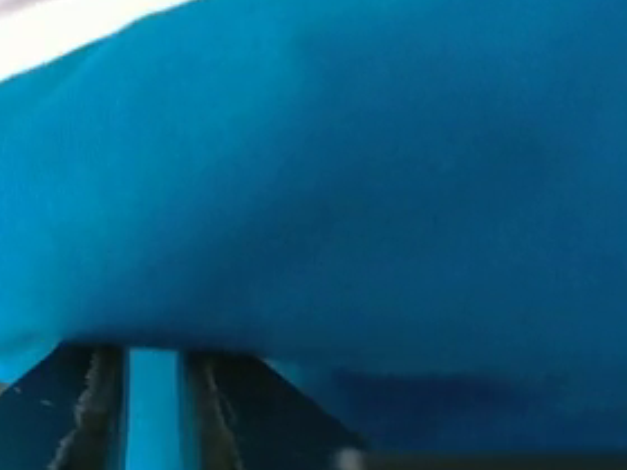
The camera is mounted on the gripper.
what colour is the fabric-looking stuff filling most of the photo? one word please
blue

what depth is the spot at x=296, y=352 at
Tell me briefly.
About 4.7 inches.

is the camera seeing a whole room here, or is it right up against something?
right up against something

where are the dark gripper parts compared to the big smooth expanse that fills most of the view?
the dark gripper parts are below it, at the bottom of the photo.

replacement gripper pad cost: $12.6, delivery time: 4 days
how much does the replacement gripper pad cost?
$12.6

